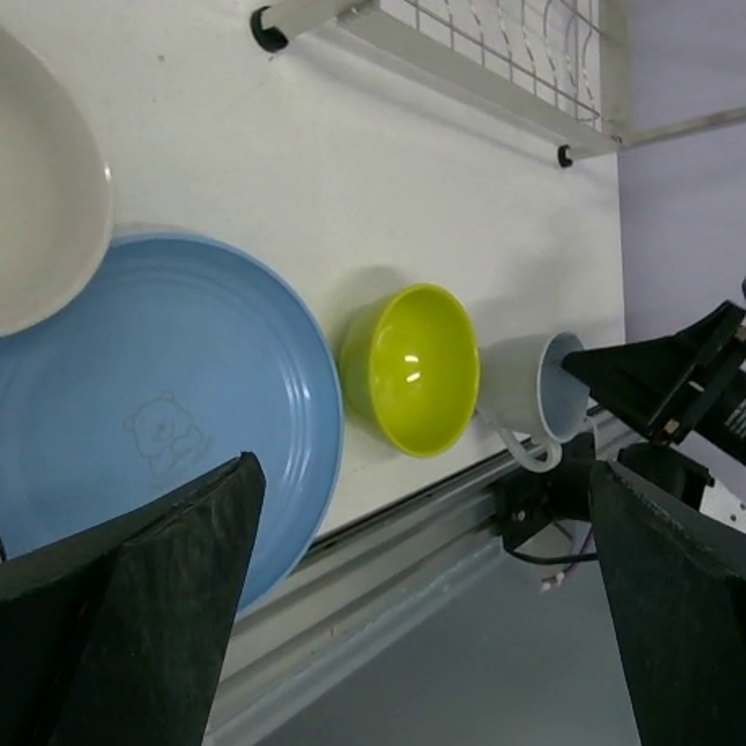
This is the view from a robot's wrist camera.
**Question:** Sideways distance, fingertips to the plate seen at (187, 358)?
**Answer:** Should be 5.2 in left.

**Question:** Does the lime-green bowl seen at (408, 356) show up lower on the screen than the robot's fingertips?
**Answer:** Nope.

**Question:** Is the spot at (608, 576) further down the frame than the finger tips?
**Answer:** Yep.

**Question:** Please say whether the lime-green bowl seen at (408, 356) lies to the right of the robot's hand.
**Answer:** Nope.

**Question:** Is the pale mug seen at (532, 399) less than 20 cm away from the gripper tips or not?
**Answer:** Nope.

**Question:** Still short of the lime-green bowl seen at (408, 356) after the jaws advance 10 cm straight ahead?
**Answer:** Yep.

